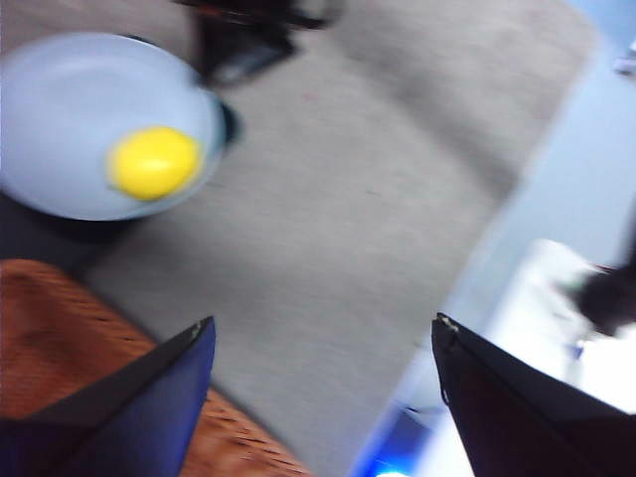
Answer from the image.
Input: State the gripper-frame displacement from the fingertips to the plate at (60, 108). A rough figure will do. Tell me briefly.
Output: 260 mm left, 36 mm up and 346 mm forward.
Input: how far till the fingertips are even with the basket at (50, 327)
A rough figure will do. Tell me briefly.
Output: About 190 mm.
Input: How much does the wrist need to advance for the fingertips to be even with the lemon? A rough figure will do. Tell me briefly.
Output: About 269 mm along the axis.
